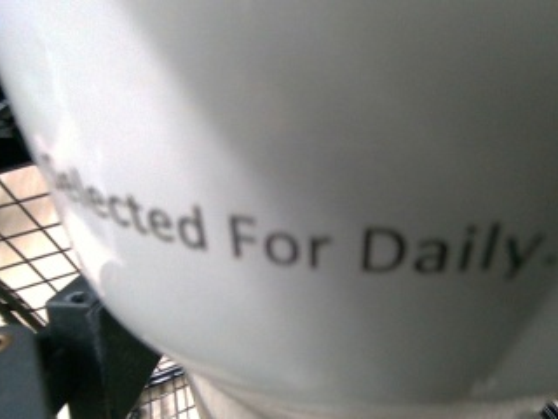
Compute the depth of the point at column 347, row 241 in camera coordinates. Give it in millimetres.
Approx. 46 millimetres
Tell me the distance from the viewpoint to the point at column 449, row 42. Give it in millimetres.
Approx. 37 millimetres
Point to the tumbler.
column 337, row 175
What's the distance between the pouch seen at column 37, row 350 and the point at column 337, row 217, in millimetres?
I'd need a view that shows the pouch, and this one doesn't.
